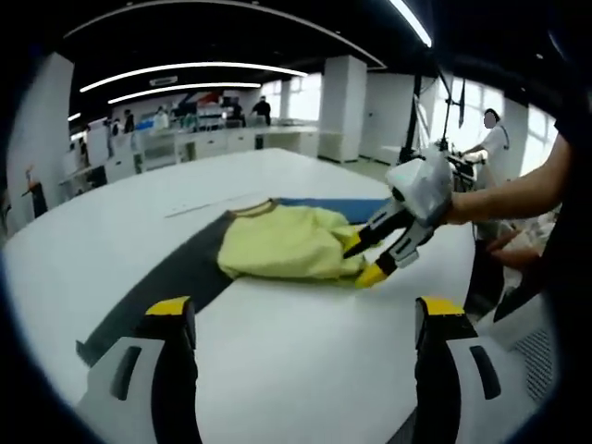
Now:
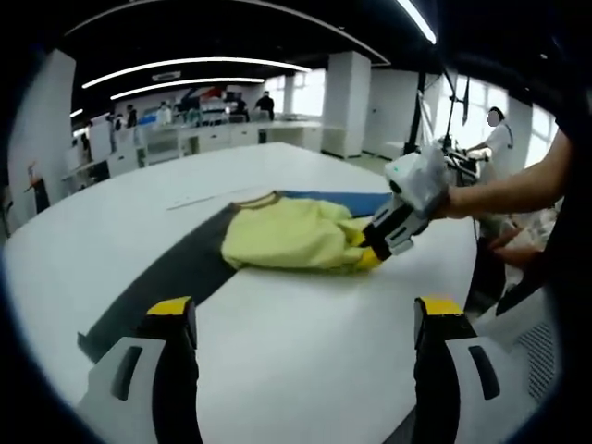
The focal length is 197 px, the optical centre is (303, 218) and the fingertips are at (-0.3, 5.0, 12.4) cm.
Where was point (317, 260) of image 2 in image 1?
[314, 270]
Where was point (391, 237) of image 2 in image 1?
[396, 250]
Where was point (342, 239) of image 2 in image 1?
[339, 248]
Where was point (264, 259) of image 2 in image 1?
[260, 268]
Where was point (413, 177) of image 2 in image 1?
[418, 185]
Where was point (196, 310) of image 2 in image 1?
[194, 315]
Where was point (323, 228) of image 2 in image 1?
[319, 237]
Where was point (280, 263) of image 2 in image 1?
[277, 272]
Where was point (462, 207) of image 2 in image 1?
[464, 213]
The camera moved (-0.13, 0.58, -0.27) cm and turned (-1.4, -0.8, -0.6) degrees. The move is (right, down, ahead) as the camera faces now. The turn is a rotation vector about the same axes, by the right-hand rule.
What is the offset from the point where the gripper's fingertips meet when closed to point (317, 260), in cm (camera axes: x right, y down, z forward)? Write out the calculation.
In image 1: (314, 270)
Lens distortion: small
With the camera's turn undone = (314, 270) rotated by (1.4, 0.8, 0.6) degrees = (316, 265)
Parallax in y = 265 - 260 = 5 px, too small to triangulate
Depth by eye ≈ 26.5 cm
Right of the camera = (x - centre x) · depth / focal length = (317 - 303) · 26.5 / 197 = 1.9 cm
Down from the camera = (y - centre y) · depth / focal length = (260 - 218) · 26.5 / 197 = 5.6 cm
From the fingertips = (right, down, depth) - fingertips = (1.9, 5.6, 26.5) - (-0.3, 5.0, 12.4) = (2.2, 0.6, 14.1) cm
Is that point where the fingertips would close? no
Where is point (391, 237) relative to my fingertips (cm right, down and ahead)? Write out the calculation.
In image 1: (396, 250)
Lens distortion: small
With the camera's turn undone = (396, 250) rotated by (1.4, 0.8, 0.6) degrees = (399, 246)
Parallax in y = 246 - 237 = 9 px, too small to triangulate
Depth by eye ≈ 24.9 cm
Right of the camera ≈ 12.0 cm
Down from the camera ≈ 2.5 cm
From the fingertips = (right, down, depth) - fingertips = (12.0, 2.5, 24.9) - (-0.3, 5.0, 12.4) = (12.3, -2.5, 12.5) cm
Is that point where the fingertips would close? no
